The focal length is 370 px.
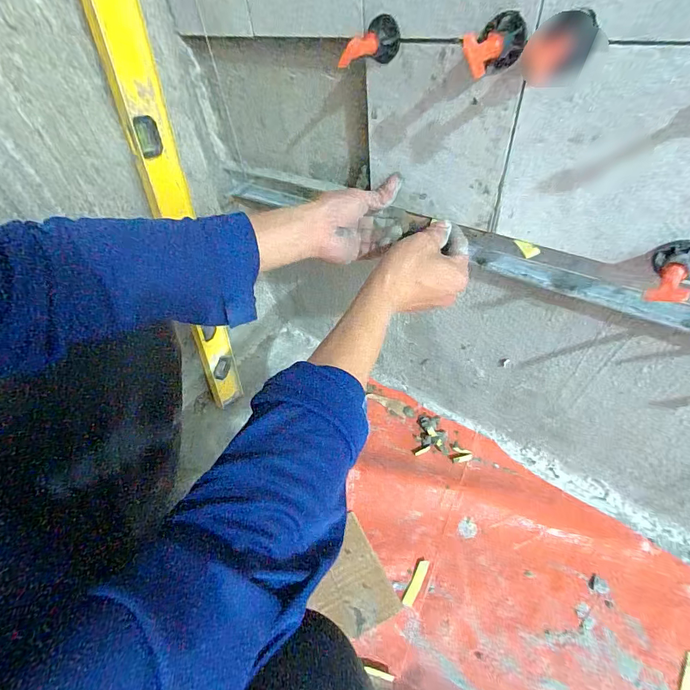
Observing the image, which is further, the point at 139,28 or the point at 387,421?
the point at 387,421

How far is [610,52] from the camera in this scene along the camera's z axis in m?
0.262

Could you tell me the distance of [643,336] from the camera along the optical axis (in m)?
0.380

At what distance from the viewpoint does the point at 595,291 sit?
380 millimetres

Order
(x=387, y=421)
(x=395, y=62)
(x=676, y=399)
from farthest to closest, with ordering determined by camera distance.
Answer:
(x=387, y=421)
(x=676, y=399)
(x=395, y=62)

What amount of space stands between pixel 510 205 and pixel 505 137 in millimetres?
58

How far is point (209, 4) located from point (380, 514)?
0.685 m

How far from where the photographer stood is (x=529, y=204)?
35.2 centimetres

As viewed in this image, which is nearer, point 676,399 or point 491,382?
point 676,399

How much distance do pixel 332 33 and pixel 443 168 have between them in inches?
6.38

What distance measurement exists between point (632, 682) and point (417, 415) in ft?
1.370

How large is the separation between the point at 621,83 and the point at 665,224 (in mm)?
107

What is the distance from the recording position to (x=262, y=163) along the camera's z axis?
56.9 cm

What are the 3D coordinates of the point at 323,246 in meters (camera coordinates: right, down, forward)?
(-0.023, -0.101, 0.393)

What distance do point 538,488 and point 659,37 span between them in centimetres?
53.2

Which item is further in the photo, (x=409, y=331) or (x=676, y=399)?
(x=409, y=331)

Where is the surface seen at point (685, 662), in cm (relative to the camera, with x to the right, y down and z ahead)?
(39.7, 37.2, 42.3)

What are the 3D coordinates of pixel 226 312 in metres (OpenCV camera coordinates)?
(-0.116, -0.031, 0.367)

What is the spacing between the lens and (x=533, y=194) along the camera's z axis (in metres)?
0.345

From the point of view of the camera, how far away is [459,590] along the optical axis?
48.9 cm

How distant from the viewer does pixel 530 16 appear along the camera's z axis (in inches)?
10.91

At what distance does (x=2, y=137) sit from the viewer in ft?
1.295

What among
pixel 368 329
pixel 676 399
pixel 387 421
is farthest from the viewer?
pixel 387 421
